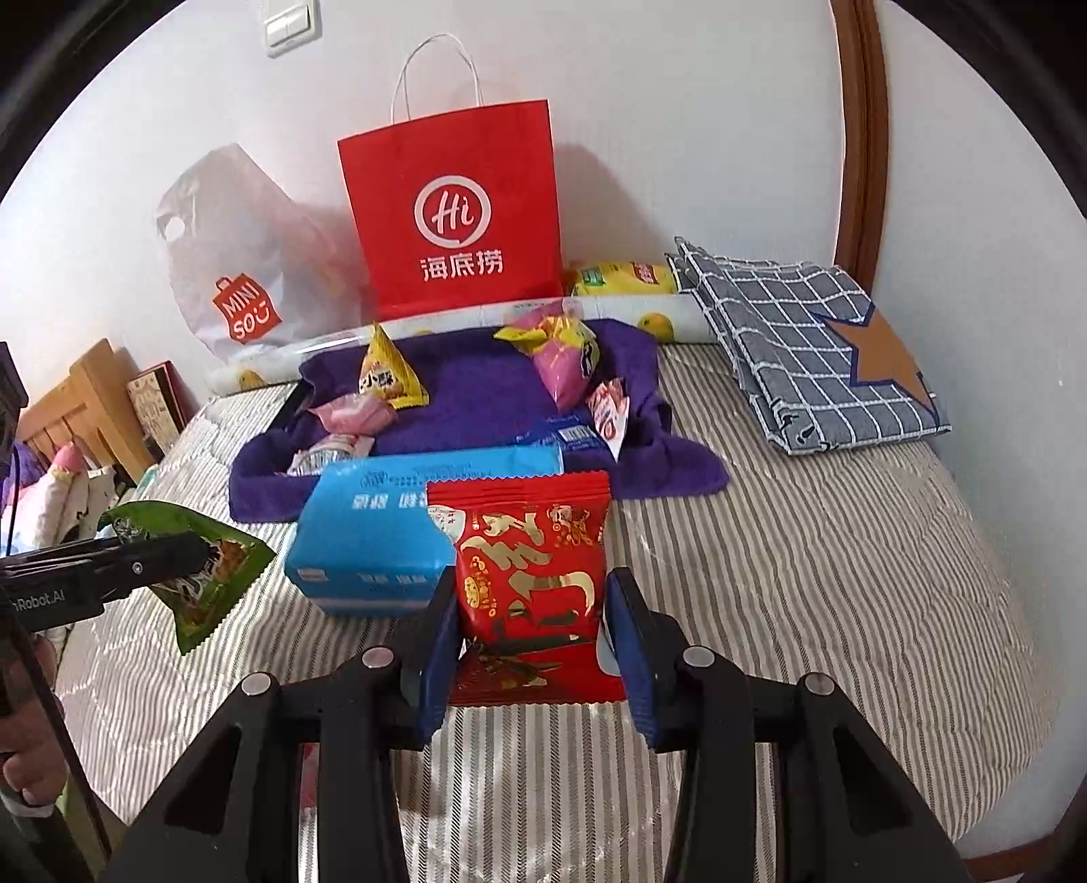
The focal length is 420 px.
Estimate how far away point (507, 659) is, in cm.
10.2
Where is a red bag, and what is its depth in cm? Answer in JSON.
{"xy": [454, 204], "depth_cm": 37.0}
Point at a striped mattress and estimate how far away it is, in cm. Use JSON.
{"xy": [850, 565], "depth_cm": 22.1}
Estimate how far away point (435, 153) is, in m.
0.33
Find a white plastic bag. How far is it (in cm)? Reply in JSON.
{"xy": [258, 280], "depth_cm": 37.2}
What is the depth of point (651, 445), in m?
0.26
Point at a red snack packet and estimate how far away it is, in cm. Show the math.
Location: (526, 538)
Edge pixels: (458, 596), (603, 586)
Apparent size = √((603 − 458)² + (596 − 586)²) = 145 px
Physical size ≈ 3.8 cm
Distance = focal length × physical size / apparent size = 420 × 3.8 / 145 = 11.0 cm
